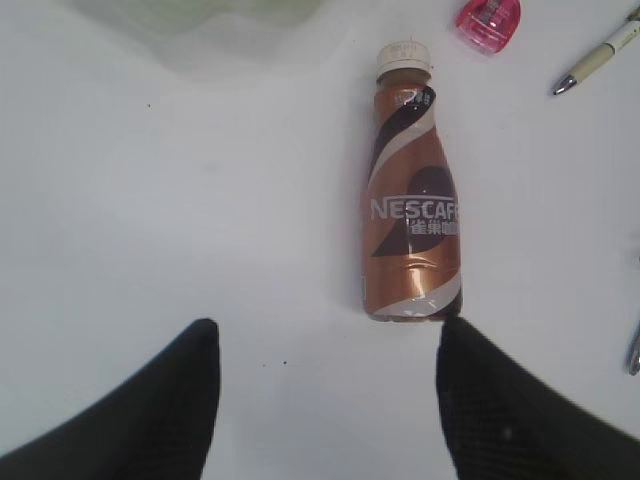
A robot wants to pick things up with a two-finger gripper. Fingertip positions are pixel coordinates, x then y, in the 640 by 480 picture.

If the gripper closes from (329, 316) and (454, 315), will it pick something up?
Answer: No

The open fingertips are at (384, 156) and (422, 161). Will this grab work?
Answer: No

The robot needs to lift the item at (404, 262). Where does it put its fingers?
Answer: [[344, 180], [457, 183]]

